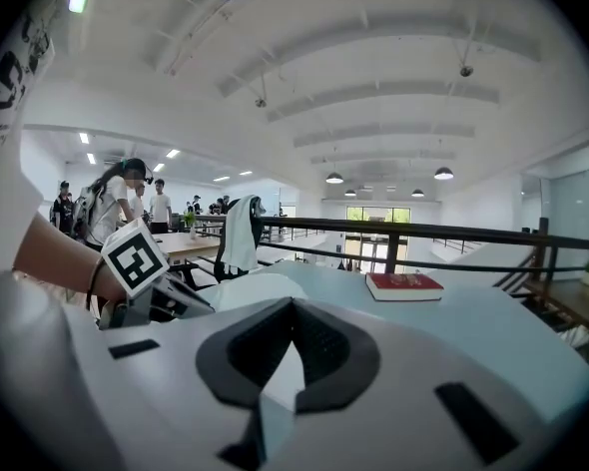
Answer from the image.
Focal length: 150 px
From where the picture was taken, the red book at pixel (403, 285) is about 17.9 in away.
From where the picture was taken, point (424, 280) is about 18.5 in away.
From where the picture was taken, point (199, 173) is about 192.1 in away.
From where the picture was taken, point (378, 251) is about 240.2 in away.
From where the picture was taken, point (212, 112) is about 92.6 in away.
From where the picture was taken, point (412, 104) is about 84.3 in away.
